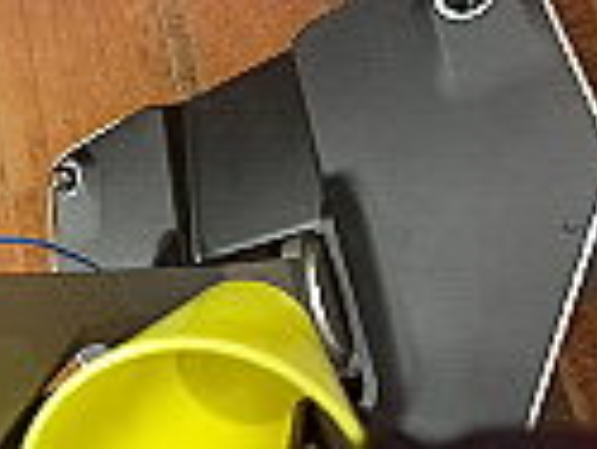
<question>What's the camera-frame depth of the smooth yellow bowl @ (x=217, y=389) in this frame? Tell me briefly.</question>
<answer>About 17.0 cm.</answer>
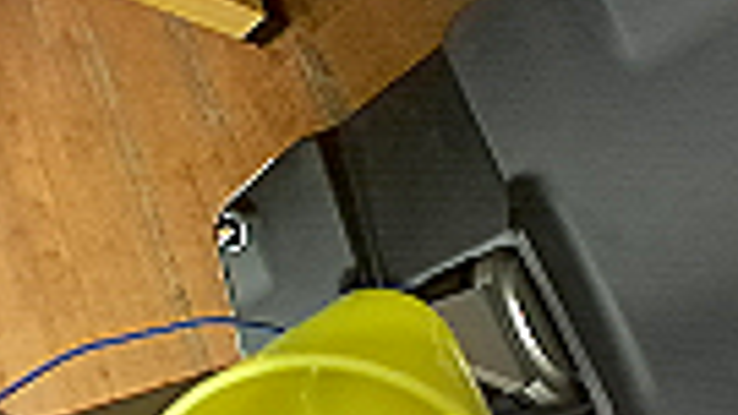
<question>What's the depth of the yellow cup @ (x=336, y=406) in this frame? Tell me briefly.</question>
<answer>About 16.8 cm.</answer>
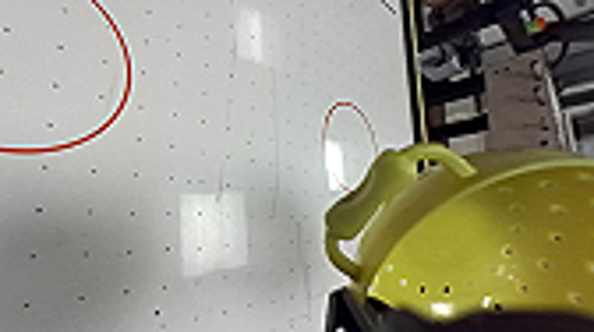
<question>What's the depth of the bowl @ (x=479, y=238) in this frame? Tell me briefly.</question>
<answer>About 16.9 cm.</answer>
